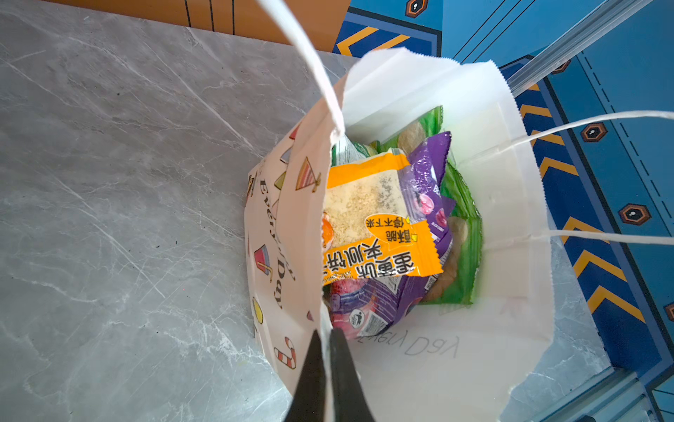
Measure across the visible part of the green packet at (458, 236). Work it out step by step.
True span ~ 9.9 cm
Edge pixels: (448, 303), (466, 185)
Span in the image = sqrt((466 - 448)**2 + (303 - 185)**2) = 119 px
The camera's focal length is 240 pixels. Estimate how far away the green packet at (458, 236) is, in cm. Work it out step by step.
Depth = focal length * true span / span in the image = 240 * 9.9 / 119 = 20.0 cm
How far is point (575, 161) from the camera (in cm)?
61.5
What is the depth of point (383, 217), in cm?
15.1
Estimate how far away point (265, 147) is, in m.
0.389
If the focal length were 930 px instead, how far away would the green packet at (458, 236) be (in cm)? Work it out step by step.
Depth = focal length * true span / span in the image = 930 * 9.9 / 119 = 77.4 cm
